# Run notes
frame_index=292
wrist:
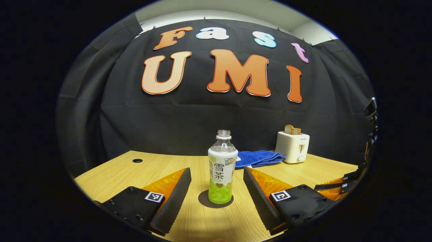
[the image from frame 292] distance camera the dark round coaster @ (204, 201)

about 212 millimetres

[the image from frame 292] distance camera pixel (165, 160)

about 483 millimetres

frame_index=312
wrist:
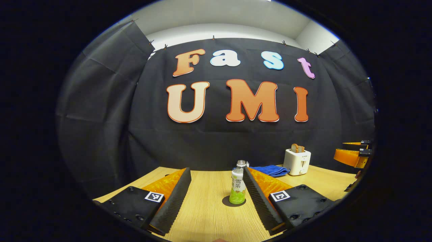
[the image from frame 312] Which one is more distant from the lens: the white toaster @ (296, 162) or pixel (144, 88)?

pixel (144, 88)

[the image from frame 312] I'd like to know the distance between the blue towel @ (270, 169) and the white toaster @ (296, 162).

about 183 millimetres

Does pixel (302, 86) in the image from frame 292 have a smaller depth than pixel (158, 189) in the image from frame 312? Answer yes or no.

no

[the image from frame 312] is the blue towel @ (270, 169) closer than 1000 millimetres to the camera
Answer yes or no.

yes

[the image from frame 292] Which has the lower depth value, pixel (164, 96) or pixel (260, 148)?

pixel (164, 96)

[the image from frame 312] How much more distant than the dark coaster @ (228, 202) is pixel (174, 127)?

about 371 millimetres

